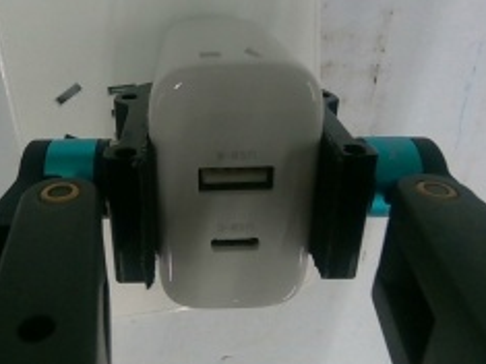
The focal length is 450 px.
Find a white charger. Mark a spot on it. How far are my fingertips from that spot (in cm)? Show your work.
Where the fingertips would meet: pixel (221, 172), depth ≈ 11.2 cm
White charger: pixel (236, 98), depth ≈ 7.0 cm
Ahead = object depth - fingertip depth = 7.0 - 11.2 = -4.2 cm
Right of the fingertips ≈ -0.1 cm
Down from the fingertips ≈ -1.4 cm
Distance = √(ahead² + right² + down²) = √((-4.2)² + (-0.1)² + (-1.4)²) = 4.4 cm
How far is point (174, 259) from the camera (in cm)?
7.6
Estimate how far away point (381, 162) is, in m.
0.076
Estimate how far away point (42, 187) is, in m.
0.068
